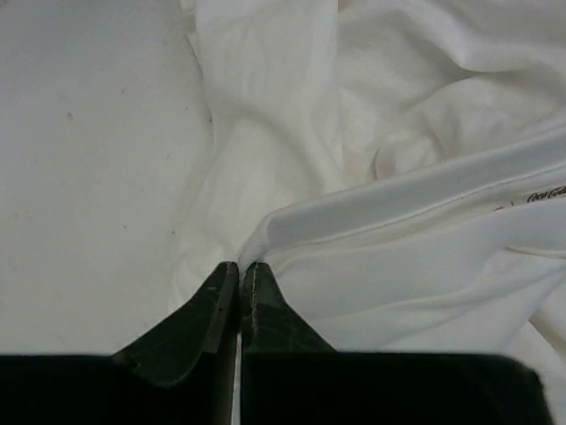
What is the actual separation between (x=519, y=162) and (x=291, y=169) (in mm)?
89

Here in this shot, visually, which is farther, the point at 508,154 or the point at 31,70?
the point at 31,70

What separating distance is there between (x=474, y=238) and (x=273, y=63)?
10.8cm

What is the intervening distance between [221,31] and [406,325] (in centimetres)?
14.8

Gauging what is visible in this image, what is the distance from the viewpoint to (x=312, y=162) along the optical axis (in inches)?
8.11

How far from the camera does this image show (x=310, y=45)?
203mm

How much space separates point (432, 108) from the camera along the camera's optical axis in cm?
20.4

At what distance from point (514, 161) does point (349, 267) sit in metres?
0.063

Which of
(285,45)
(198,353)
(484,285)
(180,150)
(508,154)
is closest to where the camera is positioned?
(198,353)

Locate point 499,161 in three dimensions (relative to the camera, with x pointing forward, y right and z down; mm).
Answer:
(157, 69, -16)

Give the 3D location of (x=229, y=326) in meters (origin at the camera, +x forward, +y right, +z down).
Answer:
(0.095, -0.010, 0.022)

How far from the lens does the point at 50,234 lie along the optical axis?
0.270 meters

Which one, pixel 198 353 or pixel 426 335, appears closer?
pixel 198 353

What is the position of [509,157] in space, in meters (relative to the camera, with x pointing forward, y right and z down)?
(0.157, 0.072, -0.017)

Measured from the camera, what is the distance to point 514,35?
0.184 m

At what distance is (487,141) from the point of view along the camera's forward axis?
186mm

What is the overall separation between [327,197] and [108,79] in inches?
6.97

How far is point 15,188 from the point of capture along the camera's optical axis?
0.273m

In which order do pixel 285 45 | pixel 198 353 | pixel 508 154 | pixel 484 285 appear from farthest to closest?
pixel 285 45, pixel 484 285, pixel 508 154, pixel 198 353

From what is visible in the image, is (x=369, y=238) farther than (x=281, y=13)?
No

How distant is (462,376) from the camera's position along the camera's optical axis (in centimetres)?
3.4

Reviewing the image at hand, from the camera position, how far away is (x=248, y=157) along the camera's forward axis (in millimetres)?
222

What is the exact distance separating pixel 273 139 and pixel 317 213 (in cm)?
7.3
